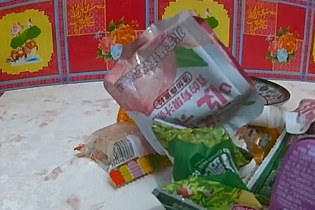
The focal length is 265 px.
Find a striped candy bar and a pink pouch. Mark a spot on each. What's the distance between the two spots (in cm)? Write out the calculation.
Striped candy bar: pixel (133, 172), depth ≈ 15.6 cm
Pink pouch: pixel (185, 79), depth ≈ 13.2 cm
Difference across the image ≈ 5.8 cm
Depth difference = 15.6 - 13.2 = 2.4 cm
Distance = √(difference across the image² + depth difference²) = √(5.8² + 2.4²) = 6.3 cm
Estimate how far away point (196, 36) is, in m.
0.123
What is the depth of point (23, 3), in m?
0.346
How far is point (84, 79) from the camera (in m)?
0.421
